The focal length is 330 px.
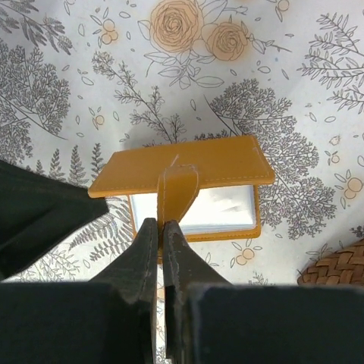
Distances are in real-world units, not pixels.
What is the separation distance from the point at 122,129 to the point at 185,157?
80mm

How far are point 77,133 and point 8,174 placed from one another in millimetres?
97

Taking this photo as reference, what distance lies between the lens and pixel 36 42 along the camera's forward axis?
258 millimetres

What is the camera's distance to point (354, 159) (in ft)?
0.808

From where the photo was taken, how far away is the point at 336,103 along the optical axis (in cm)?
24.0

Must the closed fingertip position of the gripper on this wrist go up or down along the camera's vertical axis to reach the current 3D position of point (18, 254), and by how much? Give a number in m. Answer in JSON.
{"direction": "down", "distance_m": 0.025}

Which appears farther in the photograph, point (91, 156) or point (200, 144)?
point (91, 156)

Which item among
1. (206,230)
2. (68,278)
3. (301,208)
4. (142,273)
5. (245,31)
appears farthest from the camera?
(68,278)

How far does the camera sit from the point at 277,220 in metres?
0.262

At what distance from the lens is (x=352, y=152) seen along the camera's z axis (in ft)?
0.805

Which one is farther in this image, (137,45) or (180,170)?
(137,45)

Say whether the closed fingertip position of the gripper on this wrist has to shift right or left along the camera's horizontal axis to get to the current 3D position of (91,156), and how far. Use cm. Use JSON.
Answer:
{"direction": "left", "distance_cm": 6.7}

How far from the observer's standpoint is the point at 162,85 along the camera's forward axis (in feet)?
0.830

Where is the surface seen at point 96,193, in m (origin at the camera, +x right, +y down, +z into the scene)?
(-0.049, 0.006, 0.184)

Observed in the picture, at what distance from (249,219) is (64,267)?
185 mm

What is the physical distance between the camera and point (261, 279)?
0.899ft

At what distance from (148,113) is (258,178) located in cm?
12.1

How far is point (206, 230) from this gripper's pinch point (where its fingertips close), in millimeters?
68

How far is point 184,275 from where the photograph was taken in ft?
0.269

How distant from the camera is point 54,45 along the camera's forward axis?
25.7 centimetres

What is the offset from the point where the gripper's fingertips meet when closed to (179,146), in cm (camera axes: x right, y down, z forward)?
(0.7, -4.5, 7.8)

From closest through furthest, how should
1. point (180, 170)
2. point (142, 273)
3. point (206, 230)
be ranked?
1. point (142, 273)
2. point (180, 170)
3. point (206, 230)

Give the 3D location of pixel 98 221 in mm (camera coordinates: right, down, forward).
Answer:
(-73, 34, 282)

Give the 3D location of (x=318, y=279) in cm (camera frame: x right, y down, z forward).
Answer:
(9.9, 7.1, 24.2)

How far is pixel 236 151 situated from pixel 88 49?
146 mm

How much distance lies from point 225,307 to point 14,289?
2.1 cm

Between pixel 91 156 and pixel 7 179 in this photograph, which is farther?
pixel 91 156
